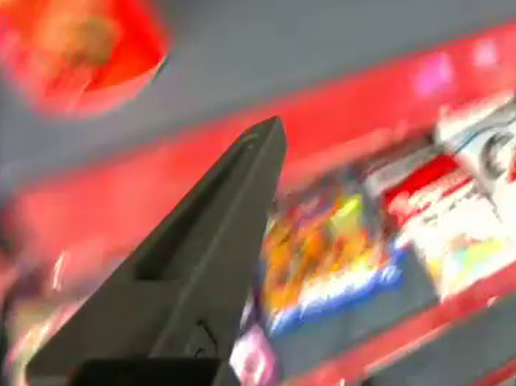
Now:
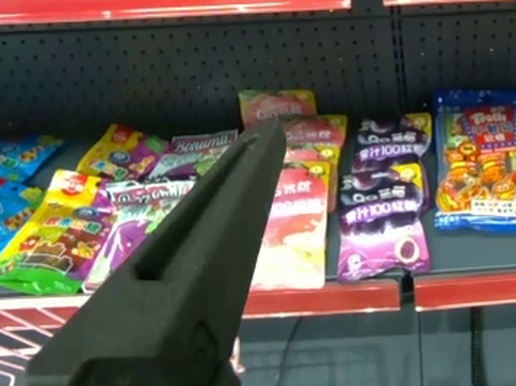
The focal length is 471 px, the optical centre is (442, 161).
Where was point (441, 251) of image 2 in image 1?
[287, 353]
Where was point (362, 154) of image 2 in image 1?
hidden
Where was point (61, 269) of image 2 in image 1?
out of view
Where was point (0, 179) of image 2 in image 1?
out of view
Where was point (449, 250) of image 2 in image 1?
[295, 347]
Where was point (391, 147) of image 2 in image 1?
hidden
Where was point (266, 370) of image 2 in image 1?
out of view
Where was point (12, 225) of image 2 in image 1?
out of view
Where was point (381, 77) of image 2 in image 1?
hidden
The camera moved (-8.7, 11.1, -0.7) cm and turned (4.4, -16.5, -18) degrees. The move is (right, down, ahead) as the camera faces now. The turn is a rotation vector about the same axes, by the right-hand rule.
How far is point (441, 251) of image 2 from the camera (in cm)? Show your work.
Same point in image 1: (287, 353)
Lens distortion: small
With the camera's turn undone = (287, 353) rotated by (-4.4, 16.5, 18) degrees = (369, 346)
Shift in y = 346 − 251 = 95 px
Pixels from centre = 346 − 161 = 185 px
Depth = (focal length × move down − pixels from centre × move ahead) ÷ shift = (471 × 11.1 − 185 × (-0.7)) ÷ 95 = (5228.1 − (-129.5)) ÷ 95 = 5357.6 ÷ 95 = 56.4 cm
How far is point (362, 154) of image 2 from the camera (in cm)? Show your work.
Same point in image 1: hidden, so can't triangulate
Depth by eye ≈ 65.7 cm
